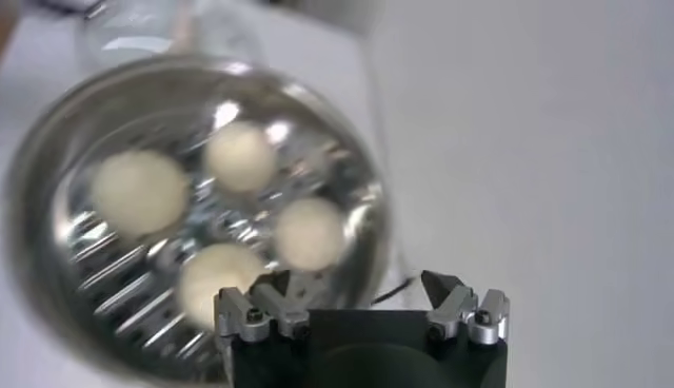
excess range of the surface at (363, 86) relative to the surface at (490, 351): 56 centimetres
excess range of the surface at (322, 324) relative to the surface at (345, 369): 3 centimetres
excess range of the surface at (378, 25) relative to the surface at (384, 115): 10 centimetres
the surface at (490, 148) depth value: 47 centimetres
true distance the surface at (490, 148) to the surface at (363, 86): 31 centimetres
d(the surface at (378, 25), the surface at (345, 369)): 81 centimetres
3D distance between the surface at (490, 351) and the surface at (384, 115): 59 centimetres
